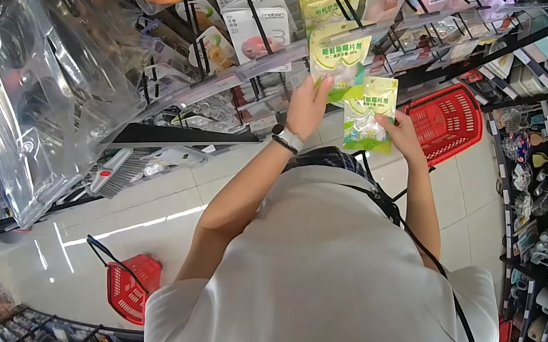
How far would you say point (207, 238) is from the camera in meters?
0.369

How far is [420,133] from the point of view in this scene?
138.0cm

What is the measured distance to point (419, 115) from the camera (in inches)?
52.71

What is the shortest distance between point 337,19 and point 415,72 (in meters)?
1.055

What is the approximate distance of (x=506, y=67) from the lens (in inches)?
32.79

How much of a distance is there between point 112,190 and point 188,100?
0.798 m

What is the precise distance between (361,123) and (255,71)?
0.286 metres

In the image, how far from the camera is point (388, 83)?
0.456m

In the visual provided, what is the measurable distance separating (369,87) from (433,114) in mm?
1218

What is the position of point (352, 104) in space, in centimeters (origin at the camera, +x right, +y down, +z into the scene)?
(16.3, -13.8, 50.1)

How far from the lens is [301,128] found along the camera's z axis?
41.1 cm

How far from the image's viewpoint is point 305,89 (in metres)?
0.395

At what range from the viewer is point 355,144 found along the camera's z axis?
546 millimetres

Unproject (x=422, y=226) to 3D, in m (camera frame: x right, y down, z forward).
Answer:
(0.282, 0.114, 0.428)

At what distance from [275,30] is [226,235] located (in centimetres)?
34.5

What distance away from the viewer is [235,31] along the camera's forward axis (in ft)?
1.282

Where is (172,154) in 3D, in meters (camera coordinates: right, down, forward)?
(-0.371, -0.053, 0.889)

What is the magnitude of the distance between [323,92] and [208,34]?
219 millimetres
